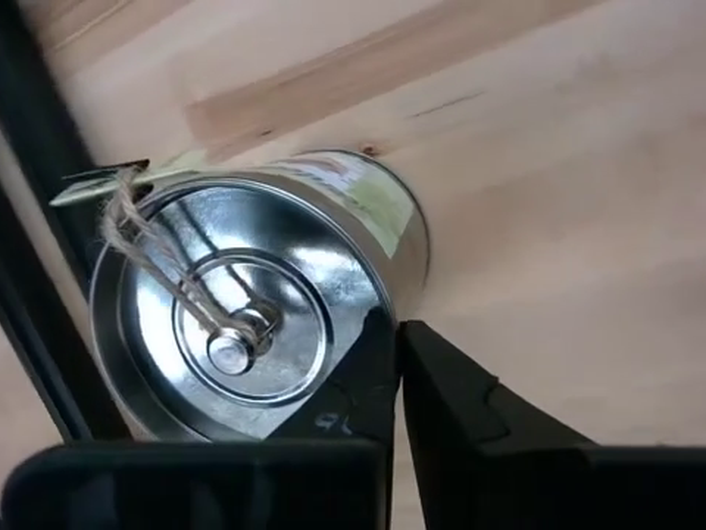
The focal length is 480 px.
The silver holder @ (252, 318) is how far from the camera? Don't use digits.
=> twelve centimetres
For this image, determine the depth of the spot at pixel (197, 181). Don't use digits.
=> twelve centimetres
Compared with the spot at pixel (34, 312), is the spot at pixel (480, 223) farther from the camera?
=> no
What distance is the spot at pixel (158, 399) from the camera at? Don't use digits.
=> fourteen centimetres
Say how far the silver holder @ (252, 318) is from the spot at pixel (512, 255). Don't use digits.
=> ten centimetres
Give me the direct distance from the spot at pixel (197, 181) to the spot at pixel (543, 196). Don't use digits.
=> twelve centimetres
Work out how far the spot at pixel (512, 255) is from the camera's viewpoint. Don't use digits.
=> eighteen centimetres
